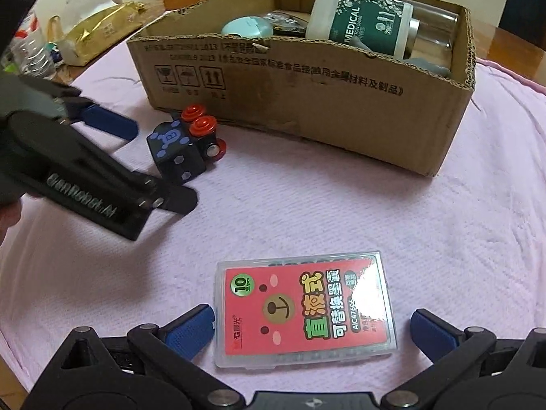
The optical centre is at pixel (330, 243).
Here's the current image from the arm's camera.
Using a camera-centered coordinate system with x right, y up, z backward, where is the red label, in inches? (0.1, -1.2, -5.7)
